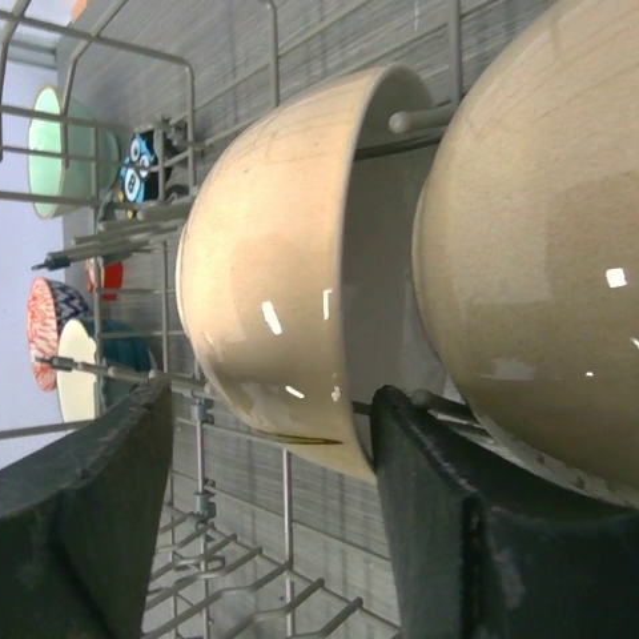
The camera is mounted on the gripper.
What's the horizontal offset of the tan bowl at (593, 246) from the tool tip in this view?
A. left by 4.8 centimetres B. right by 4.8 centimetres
B. right by 4.8 centimetres
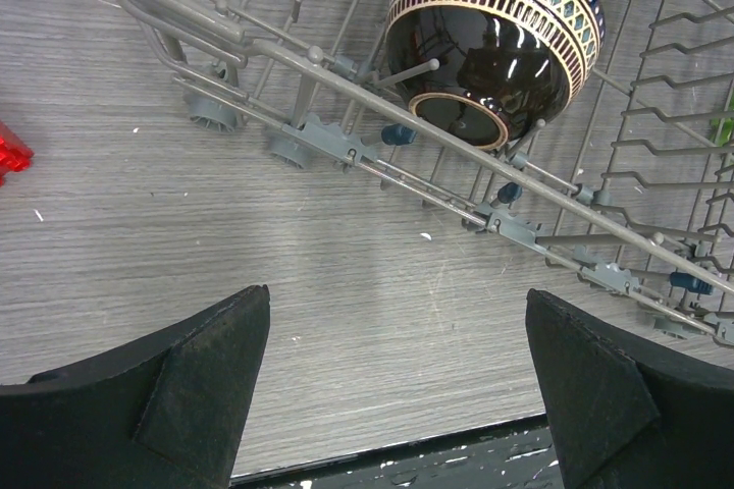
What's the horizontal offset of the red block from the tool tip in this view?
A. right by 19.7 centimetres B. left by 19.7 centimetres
B. left by 19.7 centimetres
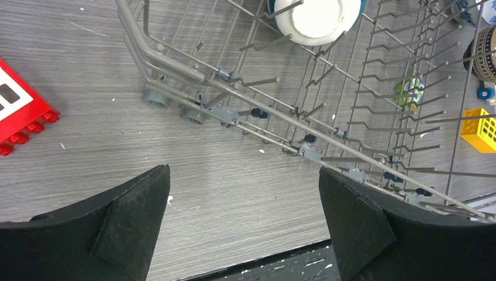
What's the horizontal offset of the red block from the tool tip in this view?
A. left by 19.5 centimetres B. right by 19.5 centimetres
A. left by 19.5 centimetres
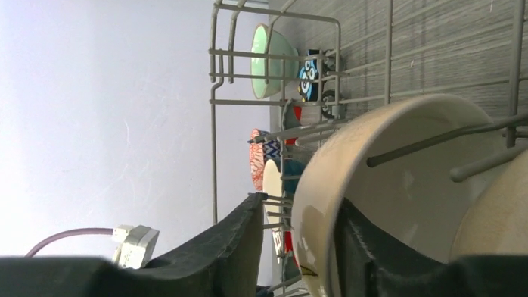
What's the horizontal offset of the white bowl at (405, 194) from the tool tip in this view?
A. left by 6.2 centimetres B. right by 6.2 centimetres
B. right by 6.2 centimetres
